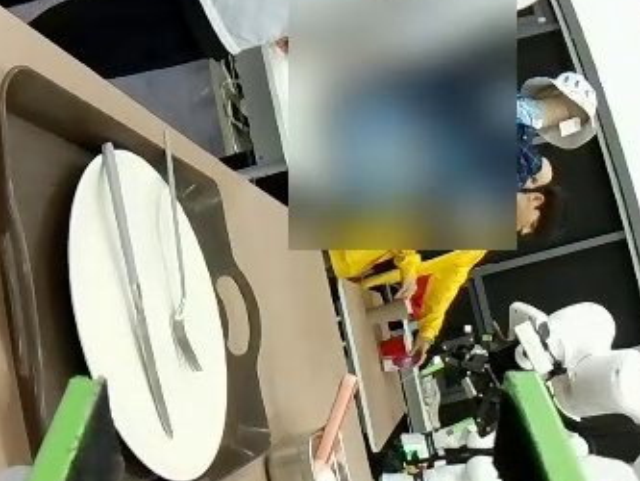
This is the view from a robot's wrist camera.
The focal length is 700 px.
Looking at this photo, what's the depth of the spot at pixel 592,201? 457.3 cm
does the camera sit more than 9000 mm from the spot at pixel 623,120 No
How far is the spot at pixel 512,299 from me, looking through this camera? 474.2 cm
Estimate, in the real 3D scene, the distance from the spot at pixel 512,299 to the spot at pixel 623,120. 144.2 cm
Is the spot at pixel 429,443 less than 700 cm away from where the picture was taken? Yes
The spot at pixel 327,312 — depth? 134.9 cm
